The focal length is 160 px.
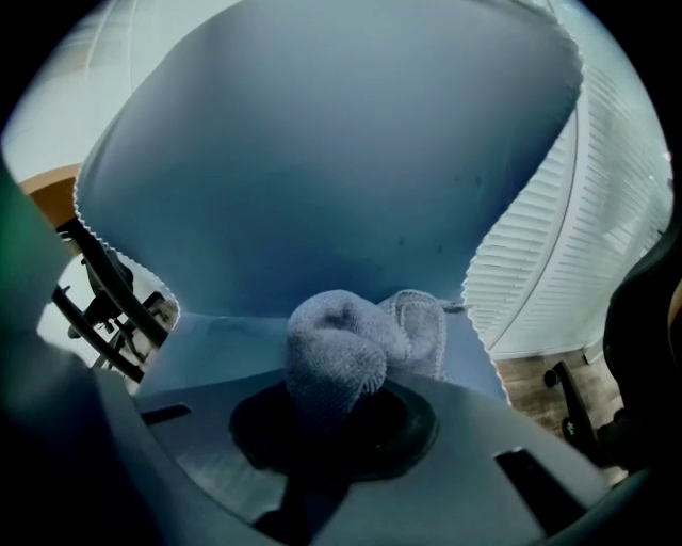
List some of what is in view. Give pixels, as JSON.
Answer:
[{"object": "terry cloth", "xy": [346, 347]}]

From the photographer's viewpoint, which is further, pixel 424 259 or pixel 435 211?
pixel 424 259

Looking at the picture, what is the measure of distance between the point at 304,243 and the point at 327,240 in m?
0.015

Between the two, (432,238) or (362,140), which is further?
(432,238)

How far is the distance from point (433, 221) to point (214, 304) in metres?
0.211

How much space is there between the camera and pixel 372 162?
66 millimetres

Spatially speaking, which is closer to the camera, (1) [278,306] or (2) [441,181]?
(2) [441,181]

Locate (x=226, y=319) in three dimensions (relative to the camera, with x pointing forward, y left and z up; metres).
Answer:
(0.163, 0.136, -0.049)

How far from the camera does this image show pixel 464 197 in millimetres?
70

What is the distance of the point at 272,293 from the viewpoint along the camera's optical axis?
0.126 metres

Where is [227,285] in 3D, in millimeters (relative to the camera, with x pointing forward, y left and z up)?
(125, 101, -7)

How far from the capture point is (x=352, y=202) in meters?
0.078

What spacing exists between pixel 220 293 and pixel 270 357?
0.078 m

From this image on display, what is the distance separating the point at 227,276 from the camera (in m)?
0.118

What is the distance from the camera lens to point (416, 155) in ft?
0.203

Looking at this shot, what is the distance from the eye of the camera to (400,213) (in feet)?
0.263

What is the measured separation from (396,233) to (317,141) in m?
0.063

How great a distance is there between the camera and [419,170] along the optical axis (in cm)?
6.6
